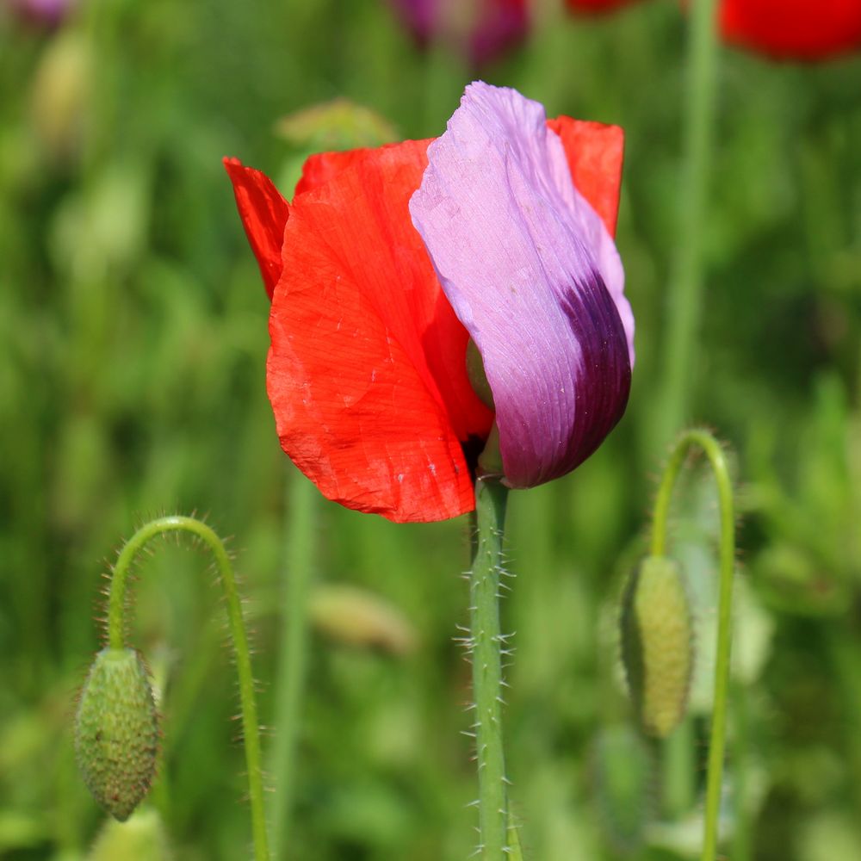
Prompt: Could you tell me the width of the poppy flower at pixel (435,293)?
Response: Somewhere near 5.2 centimeters.

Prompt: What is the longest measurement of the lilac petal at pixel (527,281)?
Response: Roughly 4.6 centimeters at its longest.

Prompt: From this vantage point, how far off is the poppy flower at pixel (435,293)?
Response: Roughly 25.9 centimeters from the viewpoint.

